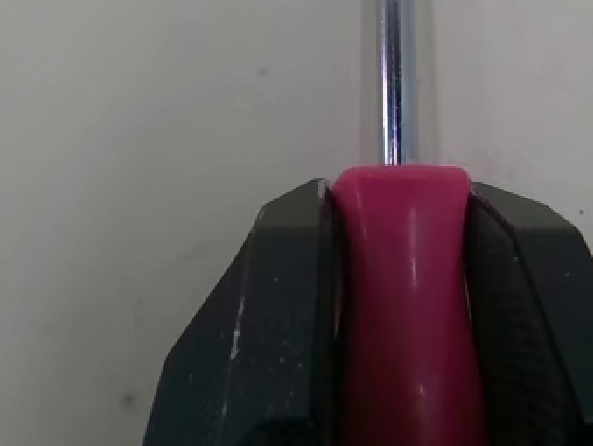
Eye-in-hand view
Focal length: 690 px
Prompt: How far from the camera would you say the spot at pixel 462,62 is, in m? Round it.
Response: 0.11 metres

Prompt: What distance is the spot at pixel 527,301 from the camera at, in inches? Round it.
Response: 3 inches

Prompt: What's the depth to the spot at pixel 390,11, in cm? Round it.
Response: 11 centimetres

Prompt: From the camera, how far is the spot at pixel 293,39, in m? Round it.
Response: 0.11 metres

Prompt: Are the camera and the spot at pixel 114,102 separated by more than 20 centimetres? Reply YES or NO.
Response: NO

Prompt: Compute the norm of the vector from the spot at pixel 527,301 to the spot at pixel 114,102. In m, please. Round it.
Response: 0.07 metres

